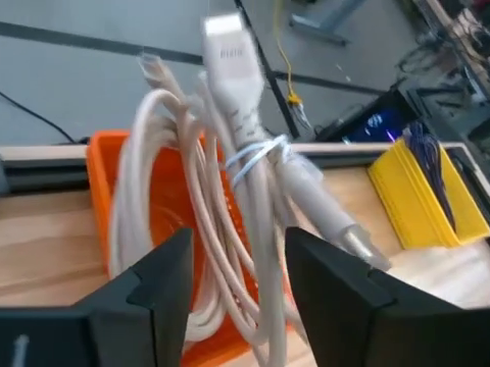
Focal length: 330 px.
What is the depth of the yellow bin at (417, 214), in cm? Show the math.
True size ≈ 14.6 cm
Edge pixels: (398, 141), (451, 247)
Size in the image = √((451 - 398)² + (247 - 141)²) = 119 px
Depth = focal length × true size / size in the image = 330 × 14.6 / 119 = 40.5 cm
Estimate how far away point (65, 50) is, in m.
1.34
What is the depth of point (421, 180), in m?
0.42
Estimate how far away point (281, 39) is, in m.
2.35
